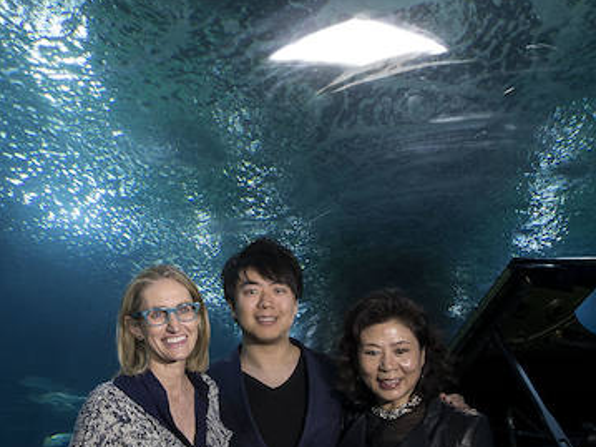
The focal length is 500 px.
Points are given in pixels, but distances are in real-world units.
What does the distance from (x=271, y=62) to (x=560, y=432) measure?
4.72m

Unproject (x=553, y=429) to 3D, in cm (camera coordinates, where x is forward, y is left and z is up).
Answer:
(358, -150, -134)

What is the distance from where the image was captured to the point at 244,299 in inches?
77.6

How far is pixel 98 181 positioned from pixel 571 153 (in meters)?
8.02

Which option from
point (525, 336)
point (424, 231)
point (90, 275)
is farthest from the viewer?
point (90, 275)

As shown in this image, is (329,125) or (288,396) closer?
(288,396)

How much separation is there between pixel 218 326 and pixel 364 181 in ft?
63.2

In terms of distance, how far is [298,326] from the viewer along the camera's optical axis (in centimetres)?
2089

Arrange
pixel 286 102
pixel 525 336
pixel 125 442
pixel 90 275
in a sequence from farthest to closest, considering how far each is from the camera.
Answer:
pixel 90 275 > pixel 286 102 > pixel 525 336 > pixel 125 442

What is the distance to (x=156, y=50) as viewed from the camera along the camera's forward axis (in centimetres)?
588

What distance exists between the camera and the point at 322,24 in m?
5.94

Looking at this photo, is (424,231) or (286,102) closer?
(286,102)

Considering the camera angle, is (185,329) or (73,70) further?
(73,70)

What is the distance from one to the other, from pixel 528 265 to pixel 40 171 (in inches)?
320

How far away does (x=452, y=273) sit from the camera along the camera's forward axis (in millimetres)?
15856

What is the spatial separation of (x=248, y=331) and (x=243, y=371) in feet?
0.55

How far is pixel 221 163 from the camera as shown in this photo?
8458 millimetres

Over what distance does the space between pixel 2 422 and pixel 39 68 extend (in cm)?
1576

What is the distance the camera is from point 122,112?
270 inches

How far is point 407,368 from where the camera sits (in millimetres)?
2007

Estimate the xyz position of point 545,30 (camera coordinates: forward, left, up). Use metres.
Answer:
(6.85, -2.48, 2.04)

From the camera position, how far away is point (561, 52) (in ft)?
23.9

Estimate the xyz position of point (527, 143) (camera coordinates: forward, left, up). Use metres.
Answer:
(9.34, -3.25, 1.12)
